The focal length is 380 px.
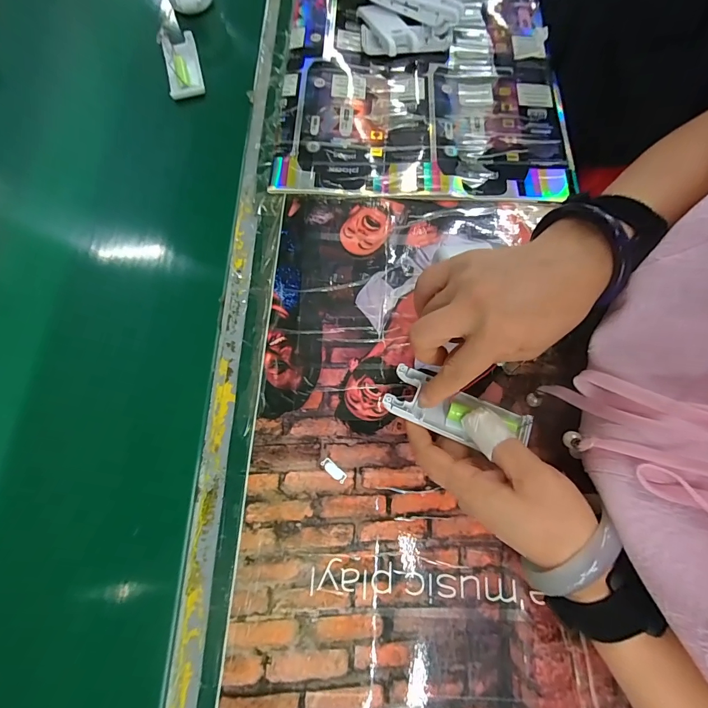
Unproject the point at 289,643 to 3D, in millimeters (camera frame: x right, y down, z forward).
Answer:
(-45, 203, 266)

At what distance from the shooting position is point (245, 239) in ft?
1.25

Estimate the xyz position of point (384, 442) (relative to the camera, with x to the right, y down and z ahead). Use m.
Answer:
(0.025, 0.073, 0.313)

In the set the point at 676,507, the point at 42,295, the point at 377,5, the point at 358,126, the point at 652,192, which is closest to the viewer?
the point at 676,507

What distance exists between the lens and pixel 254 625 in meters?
0.27

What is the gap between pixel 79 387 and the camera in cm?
66.2

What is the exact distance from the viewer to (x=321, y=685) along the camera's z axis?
10.17 inches

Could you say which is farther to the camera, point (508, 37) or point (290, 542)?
point (508, 37)

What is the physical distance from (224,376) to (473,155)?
34.3cm

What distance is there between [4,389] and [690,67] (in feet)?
3.89

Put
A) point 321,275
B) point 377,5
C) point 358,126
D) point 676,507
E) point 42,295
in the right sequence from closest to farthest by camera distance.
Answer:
point 676,507, point 321,275, point 358,126, point 377,5, point 42,295

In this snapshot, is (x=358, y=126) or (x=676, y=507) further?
(x=358, y=126)

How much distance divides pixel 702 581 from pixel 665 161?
26.7cm

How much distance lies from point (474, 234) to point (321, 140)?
19.5 cm

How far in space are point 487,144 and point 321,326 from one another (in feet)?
0.91

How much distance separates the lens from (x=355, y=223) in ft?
1.25

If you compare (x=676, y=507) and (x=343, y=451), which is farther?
(x=343, y=451)

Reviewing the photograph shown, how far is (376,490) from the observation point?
301 millimetres

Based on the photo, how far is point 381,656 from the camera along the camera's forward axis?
265 millimetres

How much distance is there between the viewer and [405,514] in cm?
29.6

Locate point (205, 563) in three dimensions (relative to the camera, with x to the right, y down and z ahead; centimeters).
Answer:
(-11.2, 15.8, 28.7)

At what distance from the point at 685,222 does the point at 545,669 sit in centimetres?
29.9

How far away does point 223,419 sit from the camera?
0.32 m
